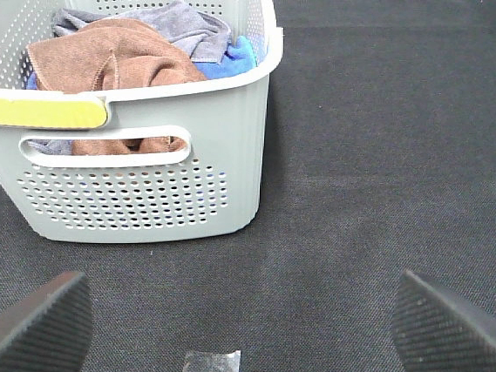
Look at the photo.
If the brown towel at [116, 65] were picked up and set down at the yellow strip at [37, 111], it would have traveled across the image to the left.
The side of the image the yellow strip at [37, 111] must move toward to reach the grey perforated laundry basket at [185, 97] is the right.
